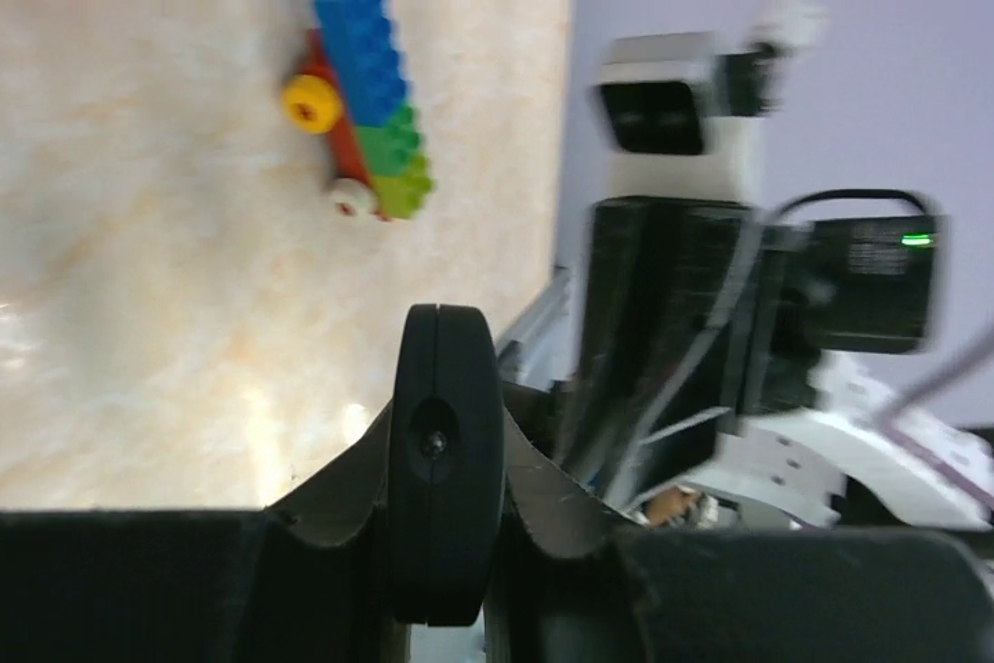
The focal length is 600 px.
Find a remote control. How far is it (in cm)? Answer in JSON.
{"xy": [445, 401], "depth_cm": 8.0}
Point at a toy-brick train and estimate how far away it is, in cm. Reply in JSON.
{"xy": [366, 112], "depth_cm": 30.4}
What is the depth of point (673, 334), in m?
0.220
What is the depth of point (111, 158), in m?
0.231
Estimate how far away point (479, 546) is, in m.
0.075
